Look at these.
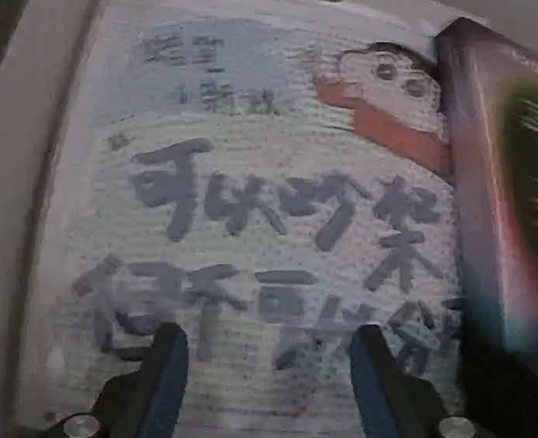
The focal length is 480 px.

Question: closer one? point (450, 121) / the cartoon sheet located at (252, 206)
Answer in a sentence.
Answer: Looking at point (450, 121) and the cartoon sheet located at (252, 206), the camera sits closer to the cartoon sheet located at (252, 206).

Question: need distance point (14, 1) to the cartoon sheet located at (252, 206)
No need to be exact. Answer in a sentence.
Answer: The distance of point (14, 1) from the cartoon sheet located at (252, 206) is about 92 mm.

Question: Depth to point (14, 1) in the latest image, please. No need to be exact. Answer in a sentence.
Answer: The distance between the lens and point (14, 1) in the latest image is 85 mm.

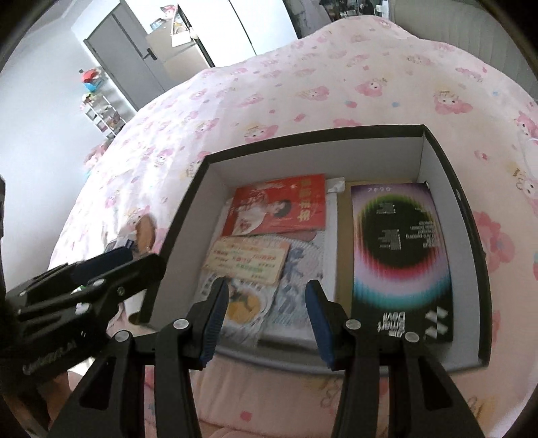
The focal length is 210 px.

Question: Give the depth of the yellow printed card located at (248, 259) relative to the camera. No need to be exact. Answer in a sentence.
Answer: Relative to the camera, the yellow printed card located at (248, 259) sits at a depth of 234 mm.

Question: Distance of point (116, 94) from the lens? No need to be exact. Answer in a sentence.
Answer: Looking through the camera, point (116, 94) is about 1706 mm away.

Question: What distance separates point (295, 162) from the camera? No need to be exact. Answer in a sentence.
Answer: From the viewpoint of this photo, point (295, 162) is 252 mm away.

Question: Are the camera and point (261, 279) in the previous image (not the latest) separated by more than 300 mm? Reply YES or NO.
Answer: NO

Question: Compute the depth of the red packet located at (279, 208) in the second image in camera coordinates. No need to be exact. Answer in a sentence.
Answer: The red packet located at (279, 208) in the second image appears at a camera distance of 254 mm.

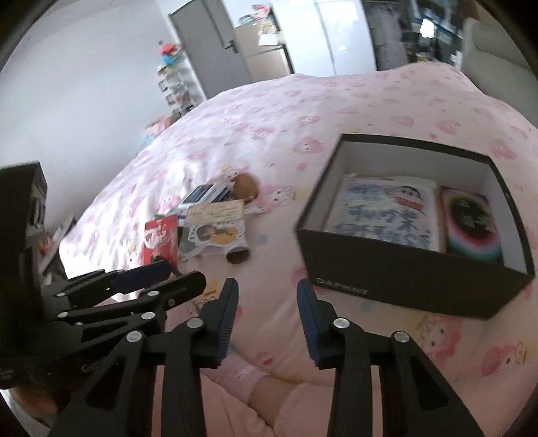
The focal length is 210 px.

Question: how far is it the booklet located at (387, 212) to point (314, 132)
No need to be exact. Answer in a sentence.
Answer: Between the booklet located at (387, 212) and point (314, 132), the distance is 362 mm.

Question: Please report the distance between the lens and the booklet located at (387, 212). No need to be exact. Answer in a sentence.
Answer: The booklet located at (387, 212) sits 258 mm from the camera.

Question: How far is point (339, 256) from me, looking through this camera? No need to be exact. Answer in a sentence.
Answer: From where the picture was taken, point (339, 256) is about 202 mm away.

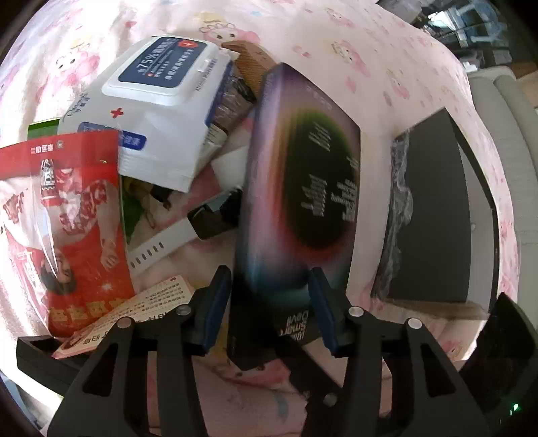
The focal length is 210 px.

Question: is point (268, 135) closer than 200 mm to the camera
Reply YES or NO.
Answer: YES

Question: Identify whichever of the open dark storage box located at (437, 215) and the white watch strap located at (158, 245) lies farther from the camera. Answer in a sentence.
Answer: Depth comparison of the open dark storage box located at (437, 215) and the white watch strap located at (158, 245): the farther is the open dark storage box.

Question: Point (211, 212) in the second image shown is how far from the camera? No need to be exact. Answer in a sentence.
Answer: Point (211, 212) in the second image shown appears at a camera distance of 284 mm.

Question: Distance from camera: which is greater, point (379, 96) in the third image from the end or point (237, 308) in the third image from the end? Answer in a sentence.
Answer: When point (379, 96) in the third image from the end and point (237, 308) in the third image from the end are compared by camera distance, the farther is point (379, 96) in the third image from the end.

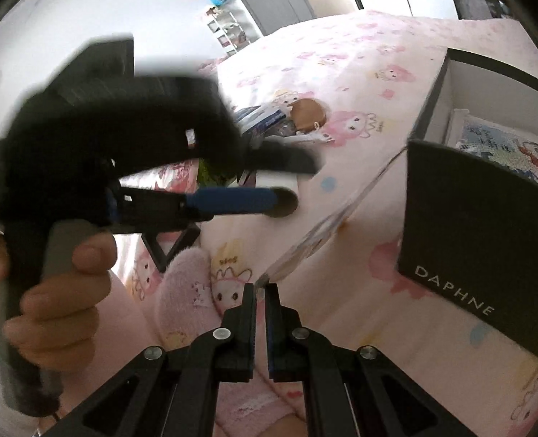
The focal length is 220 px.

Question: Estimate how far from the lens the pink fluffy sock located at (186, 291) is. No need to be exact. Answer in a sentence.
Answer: The camera sees the pink fluffy sock located at (186, 291) at a depth of 173 mm.

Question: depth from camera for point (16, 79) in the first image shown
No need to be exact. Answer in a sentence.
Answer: From where the picture was taken, point (16, 79) in the first image shown is about 93 mm away.

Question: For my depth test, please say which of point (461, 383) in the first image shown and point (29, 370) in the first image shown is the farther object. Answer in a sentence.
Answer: Of the pair point (461, 383) in the first image shown and point (29, 370) in the first image shown, the one farther out is point (461, 383) in the first image shown.

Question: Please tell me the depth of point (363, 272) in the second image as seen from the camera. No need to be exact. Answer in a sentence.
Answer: From the lens, point (363, 272) in the second image is about 177 mm away.

